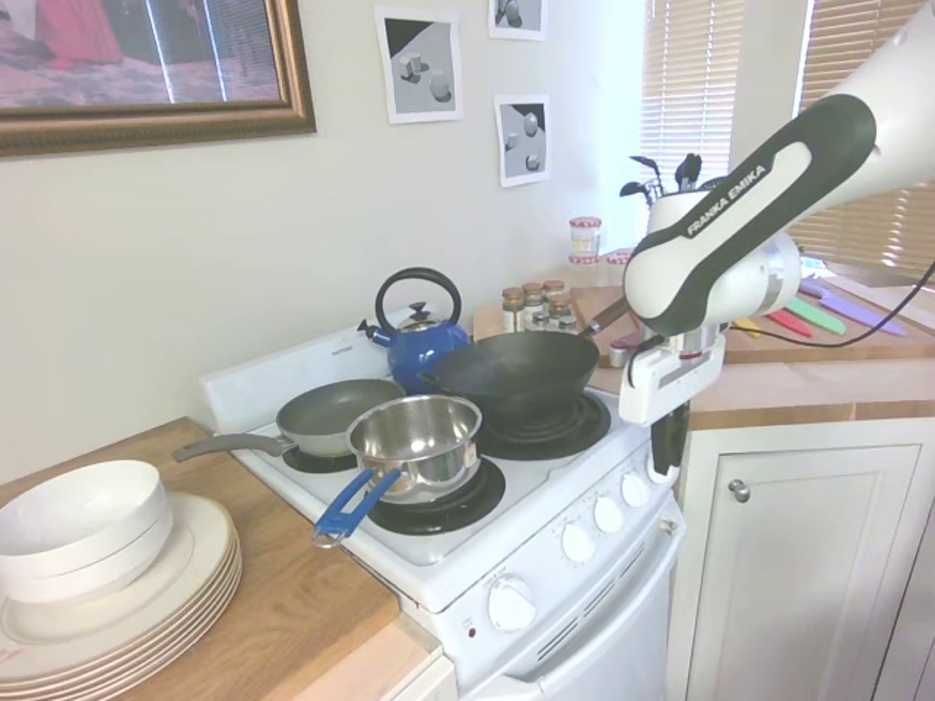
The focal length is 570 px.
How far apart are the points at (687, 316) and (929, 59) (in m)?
0.240
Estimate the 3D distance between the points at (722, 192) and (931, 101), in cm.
13.9
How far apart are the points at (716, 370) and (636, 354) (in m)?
0.186
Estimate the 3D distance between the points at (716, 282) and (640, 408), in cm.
18.8
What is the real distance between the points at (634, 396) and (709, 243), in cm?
21.6
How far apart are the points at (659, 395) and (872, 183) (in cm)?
31.2
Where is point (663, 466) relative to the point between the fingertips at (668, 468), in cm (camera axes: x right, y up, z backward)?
-1.4, 0.7, 2.4
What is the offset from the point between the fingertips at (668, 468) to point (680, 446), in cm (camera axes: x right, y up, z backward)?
1.4, 2.9, 0.4
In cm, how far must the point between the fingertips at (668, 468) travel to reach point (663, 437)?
6.8
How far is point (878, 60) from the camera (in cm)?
39.2
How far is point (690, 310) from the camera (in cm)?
51.9
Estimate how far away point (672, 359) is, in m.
0.664
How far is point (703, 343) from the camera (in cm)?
66.0
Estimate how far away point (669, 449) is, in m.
0.721
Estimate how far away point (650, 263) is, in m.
0.535
